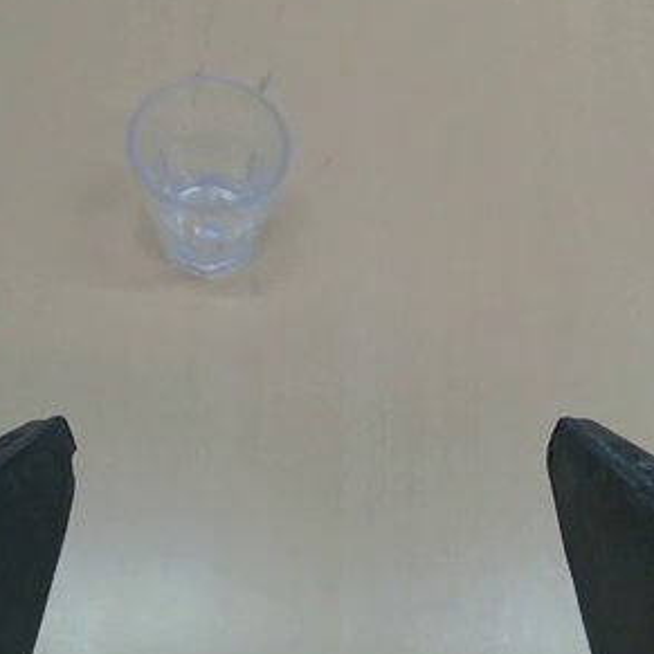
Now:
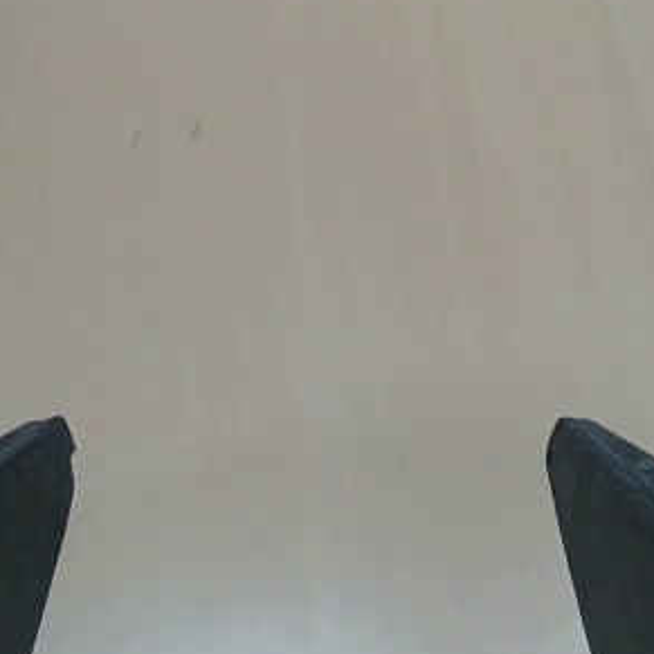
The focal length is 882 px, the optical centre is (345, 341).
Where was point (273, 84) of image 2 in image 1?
[354, 48]
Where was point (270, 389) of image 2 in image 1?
[314, 399]
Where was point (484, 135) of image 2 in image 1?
[572, 158]
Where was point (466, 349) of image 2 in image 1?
[527, 393]
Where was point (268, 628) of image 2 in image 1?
out of view
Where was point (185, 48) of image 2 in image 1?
out of view
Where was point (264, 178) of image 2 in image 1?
[332, 155]
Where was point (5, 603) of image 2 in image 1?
on the gripper
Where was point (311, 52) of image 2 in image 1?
[399, 21]
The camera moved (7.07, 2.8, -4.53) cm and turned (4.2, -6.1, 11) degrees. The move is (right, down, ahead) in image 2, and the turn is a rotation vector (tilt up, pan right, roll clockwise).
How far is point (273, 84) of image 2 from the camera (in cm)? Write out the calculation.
Same point in image 1: (354, 48)
Lens distortion: small
With the camera's turn undone = (354, 48) rotated by (-4.2, 6.1, -11) degrees = (397, 112)
Parallax in x = 397 - 273 = 124 px
Pixels from centre = 397 - 345 = 52 px
Depth = (focal length · move right - pixels from centre · move ahead) / parallax = (882 · 7.07 - 52 · (-4.53)) / 124 = (6235.74 - (-235.56)) / 124 = 6471.3 / 124 = 52.2 cm
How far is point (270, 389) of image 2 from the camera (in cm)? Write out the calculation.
Same point in image 1: (314, 399)
Lens distortion: small
With the camera's turn undone = (314, 399) rotated by (-4.2, 6.1, -11) degrees = (426, 460)
Parallax in x = 426 - 270 = 156 px
Pixels from centre = 426 - 345 = 81 px
Depth = (focal length · move right - pixels from centre · move ahead) / parallax = (882 · 7.07 - 81 · (-4.53)) / 156 = (6235.74 - (-366.93)) / 156 = 6602.67 / 156 = 42.3 cm
